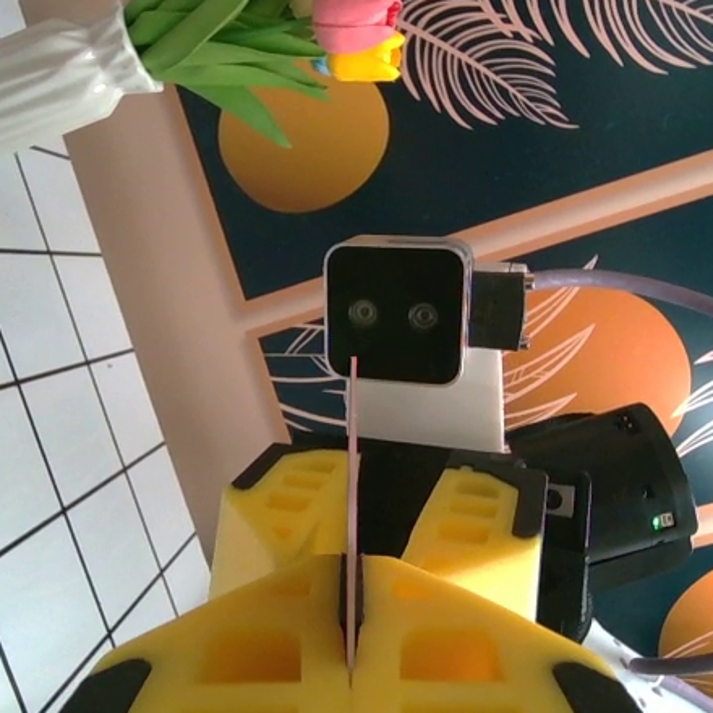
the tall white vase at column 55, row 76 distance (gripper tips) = 36 cm
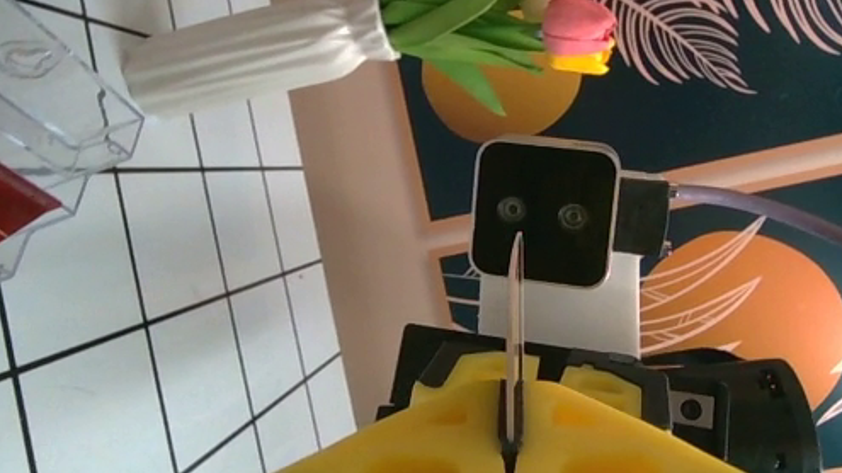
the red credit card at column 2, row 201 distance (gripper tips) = 26 cm
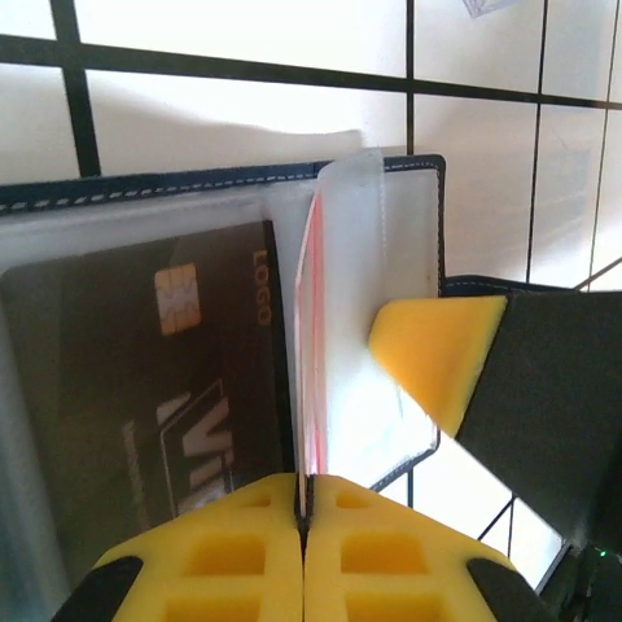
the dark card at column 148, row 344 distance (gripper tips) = 4 cm
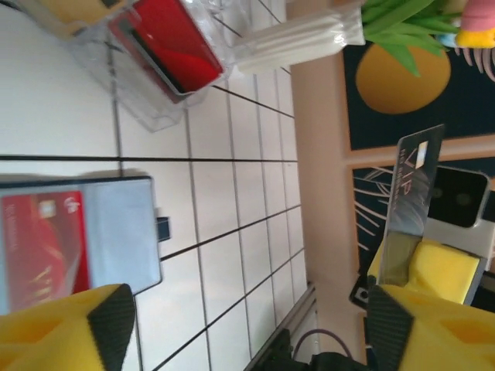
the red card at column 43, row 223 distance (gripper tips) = 17 cm
